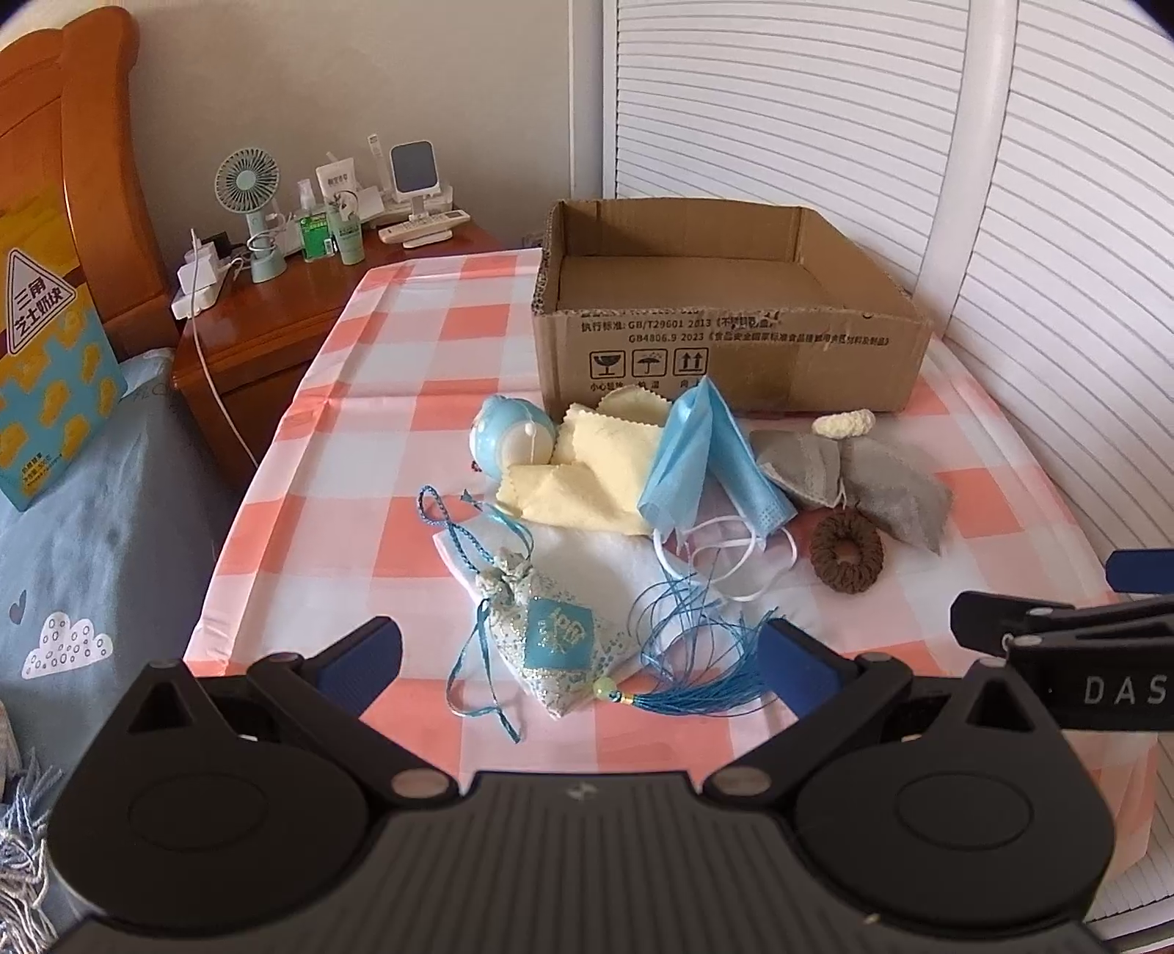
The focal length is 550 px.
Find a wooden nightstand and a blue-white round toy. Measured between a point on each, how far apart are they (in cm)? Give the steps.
Wooden nightstand: at (263, 336), depth ≈ 56.8 cm
Blue-white round toy: at (511, 432), depth ≈ 27.9 cm
Offset in the image plane ≈ 38.7 cm
Depth offset = 56.8 − 27.9 = 28.9 cm
Straight-line distance = √(offset in the image plane² + depth offset²) = √(38.7² + 28.9²) = 48.3 cm
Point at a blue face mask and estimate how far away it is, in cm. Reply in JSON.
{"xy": [703, 439], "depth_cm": 25.4}
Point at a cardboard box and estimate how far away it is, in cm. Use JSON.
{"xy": [654, 293], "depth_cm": 43.8}
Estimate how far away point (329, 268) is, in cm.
68.7
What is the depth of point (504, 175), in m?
0.96
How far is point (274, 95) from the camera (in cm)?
63.8
